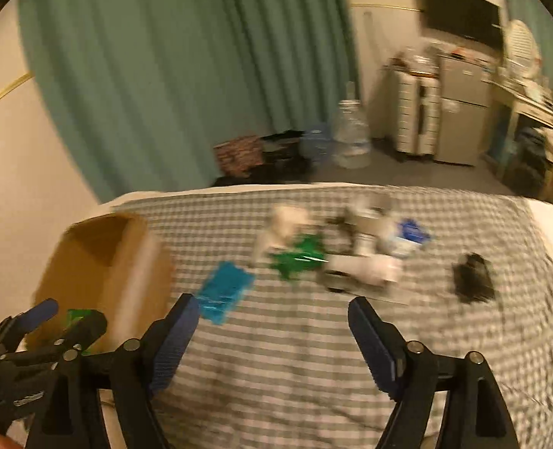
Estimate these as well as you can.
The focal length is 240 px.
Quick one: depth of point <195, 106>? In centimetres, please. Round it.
116 centimetres
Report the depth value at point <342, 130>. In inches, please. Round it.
52 inches
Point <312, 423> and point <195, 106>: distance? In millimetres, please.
1406 millimetres
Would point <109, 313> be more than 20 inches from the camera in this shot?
Nope
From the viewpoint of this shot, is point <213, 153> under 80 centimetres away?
Nope
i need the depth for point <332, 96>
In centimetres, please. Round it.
164 centimetres
